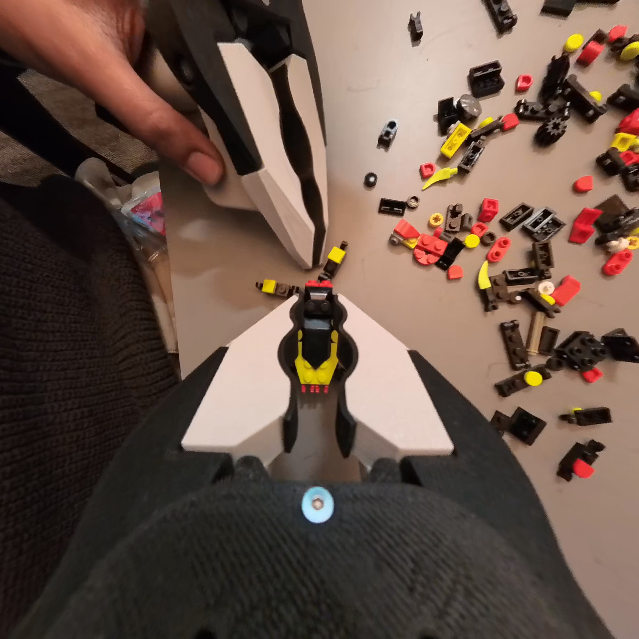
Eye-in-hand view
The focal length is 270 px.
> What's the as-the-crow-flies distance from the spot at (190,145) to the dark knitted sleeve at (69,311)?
I get 4.8 in.
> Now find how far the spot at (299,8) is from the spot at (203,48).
3.1 in
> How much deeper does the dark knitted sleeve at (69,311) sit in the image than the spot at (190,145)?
Around 1.3 in, I think.
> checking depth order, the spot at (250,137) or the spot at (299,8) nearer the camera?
The spot at (250,137) is in front.
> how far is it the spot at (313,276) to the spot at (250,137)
3.3 in or so.
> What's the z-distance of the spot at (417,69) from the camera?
About 6.6 in from the camera.
